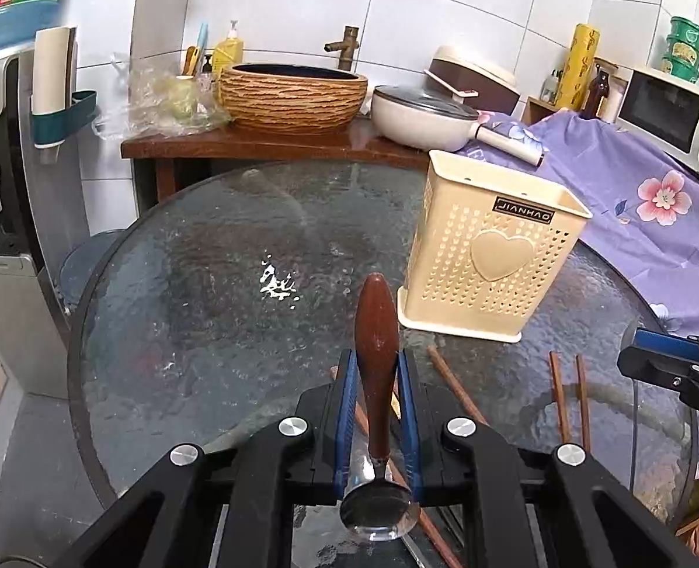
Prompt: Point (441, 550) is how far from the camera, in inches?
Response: ~7.0in

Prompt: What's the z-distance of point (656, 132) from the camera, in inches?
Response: ~27.5in

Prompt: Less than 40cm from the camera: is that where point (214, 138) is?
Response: no

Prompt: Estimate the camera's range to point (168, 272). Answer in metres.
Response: ~0.356m

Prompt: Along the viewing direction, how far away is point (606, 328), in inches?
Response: ~15.2in

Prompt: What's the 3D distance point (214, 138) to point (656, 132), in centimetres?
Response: ~121.6cm

